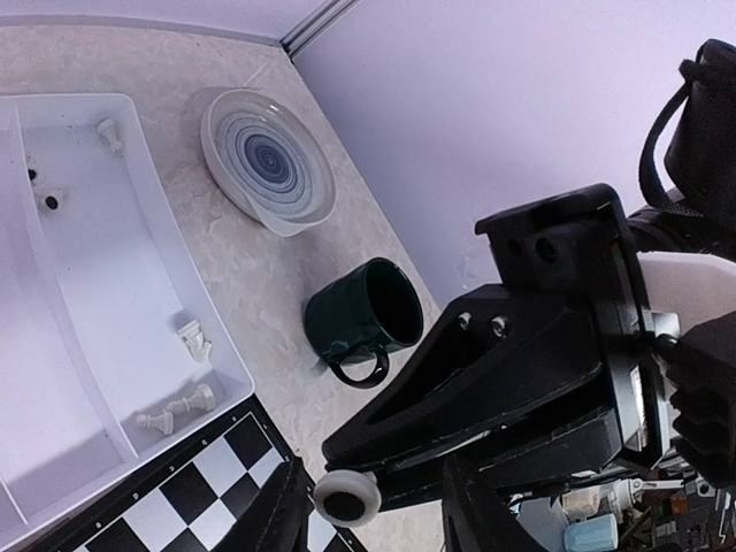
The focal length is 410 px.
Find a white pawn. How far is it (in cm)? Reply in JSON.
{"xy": [162, 422], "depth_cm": 23.3}
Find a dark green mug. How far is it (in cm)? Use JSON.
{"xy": [363, 316], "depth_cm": 34.7}
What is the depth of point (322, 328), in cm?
37.8
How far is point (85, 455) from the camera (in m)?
0.188
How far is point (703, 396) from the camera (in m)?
0.061
